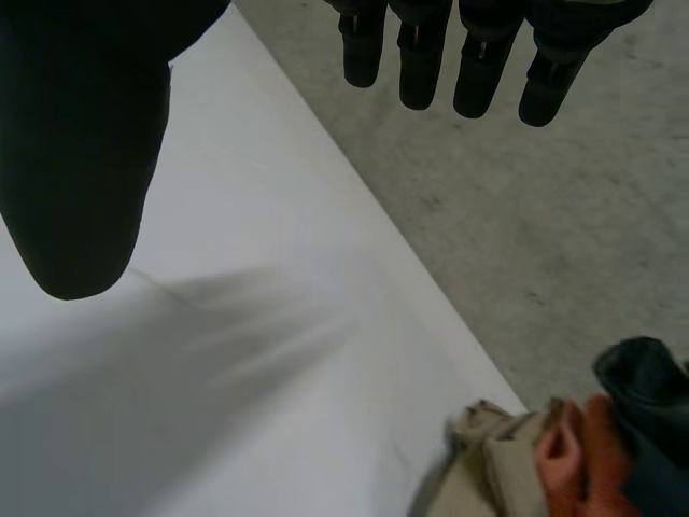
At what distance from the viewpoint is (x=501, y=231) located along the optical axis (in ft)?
2.096

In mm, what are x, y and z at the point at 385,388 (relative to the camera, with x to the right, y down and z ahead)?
(38, 113, 359)

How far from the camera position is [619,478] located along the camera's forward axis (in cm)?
22.2

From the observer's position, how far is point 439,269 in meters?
0.685

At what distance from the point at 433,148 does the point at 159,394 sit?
574 millimetres

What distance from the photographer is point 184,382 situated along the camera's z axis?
8.56 inches

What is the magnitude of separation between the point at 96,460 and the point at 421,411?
0.912 ft

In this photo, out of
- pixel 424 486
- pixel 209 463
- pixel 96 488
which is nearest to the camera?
pixel 96 488

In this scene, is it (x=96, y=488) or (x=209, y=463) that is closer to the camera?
(x=96, y=488)

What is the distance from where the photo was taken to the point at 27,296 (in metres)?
0.184

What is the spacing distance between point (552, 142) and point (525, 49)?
0.459 ft

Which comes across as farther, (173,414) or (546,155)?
(546,155)

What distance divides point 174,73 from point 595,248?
57.3 cm

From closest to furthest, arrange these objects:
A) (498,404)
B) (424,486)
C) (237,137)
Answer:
(424,486) < (237,137) < (498,404)

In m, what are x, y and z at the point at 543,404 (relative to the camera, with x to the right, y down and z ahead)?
(0.305, 0.225, 0.634)

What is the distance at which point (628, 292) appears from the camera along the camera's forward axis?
57.6 centimetres

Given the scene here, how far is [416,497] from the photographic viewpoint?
29.9cm

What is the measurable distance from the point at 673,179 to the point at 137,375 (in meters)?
0.648

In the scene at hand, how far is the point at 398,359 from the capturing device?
1.341 ft

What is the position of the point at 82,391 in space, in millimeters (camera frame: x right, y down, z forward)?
(-109, 58, 178)

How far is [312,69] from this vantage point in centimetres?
74.8

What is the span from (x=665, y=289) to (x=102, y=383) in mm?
653

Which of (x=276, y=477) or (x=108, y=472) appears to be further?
(x=276, y=477)
